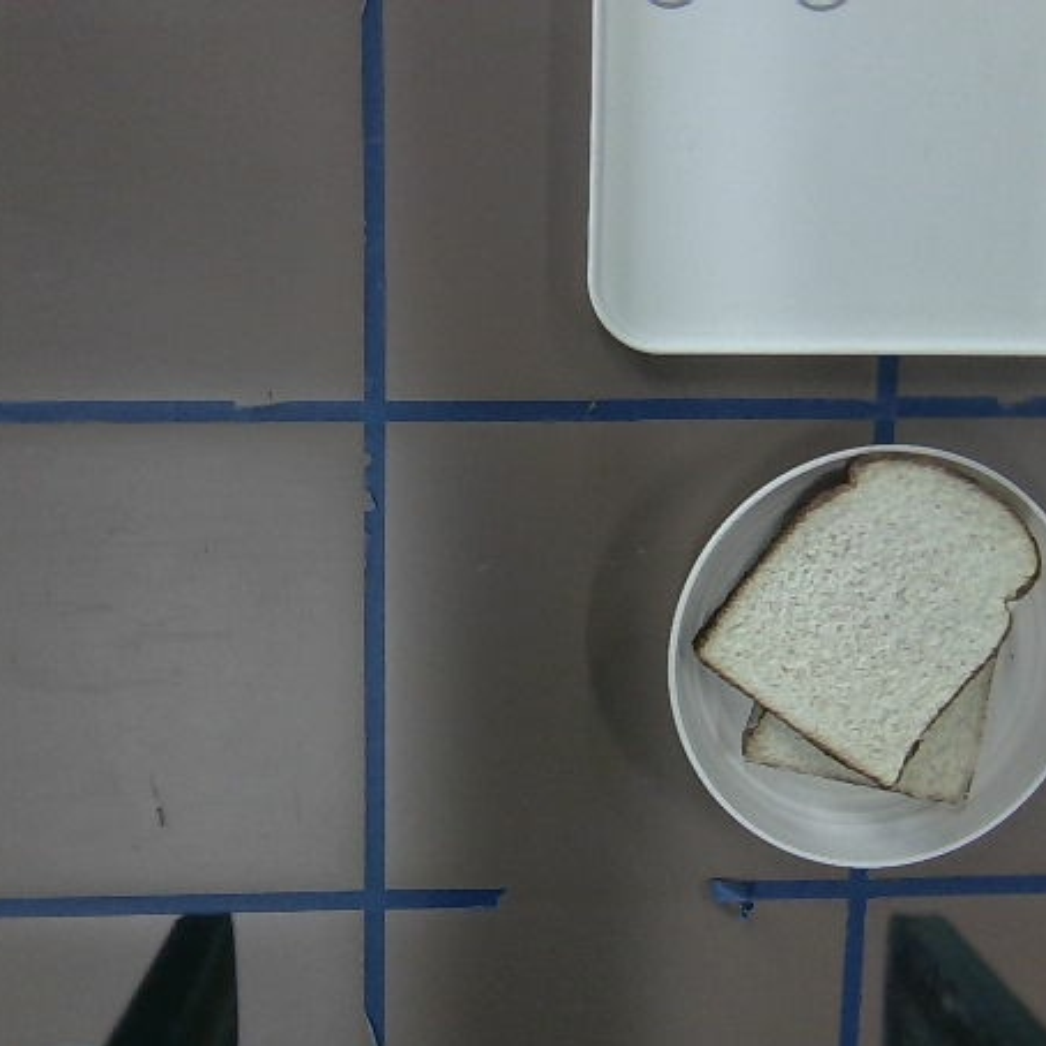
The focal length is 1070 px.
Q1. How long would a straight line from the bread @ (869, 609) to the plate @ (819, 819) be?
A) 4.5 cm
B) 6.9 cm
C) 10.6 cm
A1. C

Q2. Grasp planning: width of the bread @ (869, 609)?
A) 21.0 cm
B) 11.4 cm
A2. B

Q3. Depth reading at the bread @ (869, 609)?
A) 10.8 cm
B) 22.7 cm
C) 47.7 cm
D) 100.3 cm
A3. C

